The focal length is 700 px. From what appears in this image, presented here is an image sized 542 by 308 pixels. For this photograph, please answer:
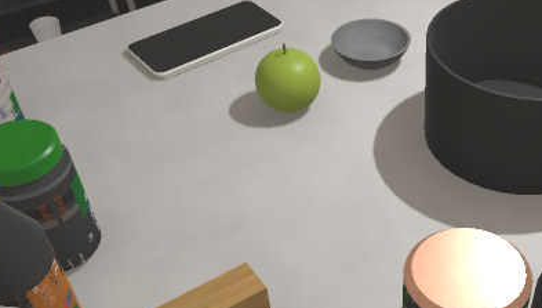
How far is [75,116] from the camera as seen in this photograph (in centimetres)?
69.7

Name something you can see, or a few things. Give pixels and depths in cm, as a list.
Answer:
- jar [39,184]: 49.0 cm

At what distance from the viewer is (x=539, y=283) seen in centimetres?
44.0

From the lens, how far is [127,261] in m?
0.544

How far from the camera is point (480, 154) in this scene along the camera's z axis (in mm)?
544
